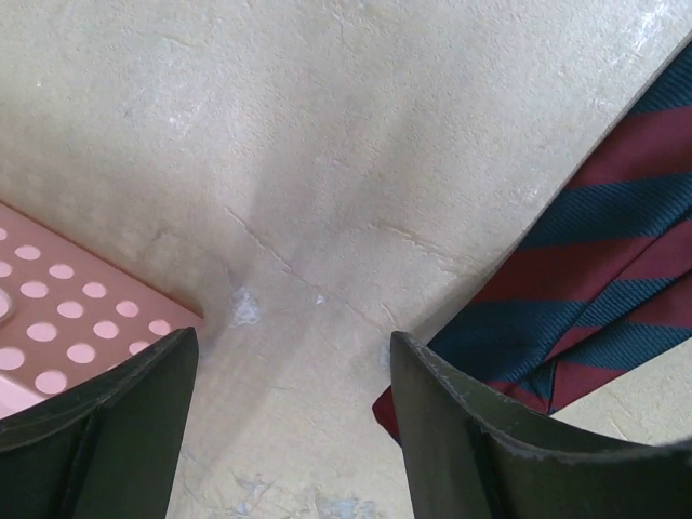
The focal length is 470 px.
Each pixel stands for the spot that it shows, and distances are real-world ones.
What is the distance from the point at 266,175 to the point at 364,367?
0.10 metres

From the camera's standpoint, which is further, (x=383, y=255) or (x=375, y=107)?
(x=383, y=255)

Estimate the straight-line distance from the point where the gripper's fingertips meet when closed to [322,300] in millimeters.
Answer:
51

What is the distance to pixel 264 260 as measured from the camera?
0.628ft

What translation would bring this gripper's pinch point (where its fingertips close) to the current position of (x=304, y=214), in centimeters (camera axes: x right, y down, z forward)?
(0.1, -4.2, 3.3)

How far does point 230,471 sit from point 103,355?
130 mm

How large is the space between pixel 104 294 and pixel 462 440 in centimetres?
15.4

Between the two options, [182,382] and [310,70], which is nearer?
[182,382]

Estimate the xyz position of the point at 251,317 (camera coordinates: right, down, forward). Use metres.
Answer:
(-0.042, 0.026, 0.205)

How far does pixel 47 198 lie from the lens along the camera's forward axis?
18.9 centimetres

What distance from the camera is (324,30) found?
0.497 ft

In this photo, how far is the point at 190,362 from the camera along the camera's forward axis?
0.450ft

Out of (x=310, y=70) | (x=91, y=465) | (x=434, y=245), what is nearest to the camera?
(x=91, y=465)

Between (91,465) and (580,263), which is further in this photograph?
(580,263)

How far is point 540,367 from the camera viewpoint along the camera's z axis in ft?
0.62

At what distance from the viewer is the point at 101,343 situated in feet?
0.52

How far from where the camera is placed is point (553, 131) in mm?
159

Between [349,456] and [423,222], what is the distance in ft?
0.43

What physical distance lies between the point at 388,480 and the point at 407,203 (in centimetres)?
15.0

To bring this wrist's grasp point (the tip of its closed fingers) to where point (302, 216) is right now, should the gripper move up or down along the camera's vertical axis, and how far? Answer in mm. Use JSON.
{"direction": "up", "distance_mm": 42}

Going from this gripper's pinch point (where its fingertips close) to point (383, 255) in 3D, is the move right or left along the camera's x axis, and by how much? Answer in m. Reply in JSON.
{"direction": "right", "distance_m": 0.032}

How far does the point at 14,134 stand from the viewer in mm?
177

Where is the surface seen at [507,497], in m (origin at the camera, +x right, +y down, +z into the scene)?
(0.021, 0.031, 0.061)

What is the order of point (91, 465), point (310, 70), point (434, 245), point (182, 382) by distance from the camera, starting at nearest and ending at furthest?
point (91, 465), point (182, 382), point (310, 70), point (434, 245)

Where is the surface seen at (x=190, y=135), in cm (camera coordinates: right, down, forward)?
(-5.8, -4.6, 17.1)

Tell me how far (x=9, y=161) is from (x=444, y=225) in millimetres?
178

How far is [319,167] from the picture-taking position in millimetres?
172
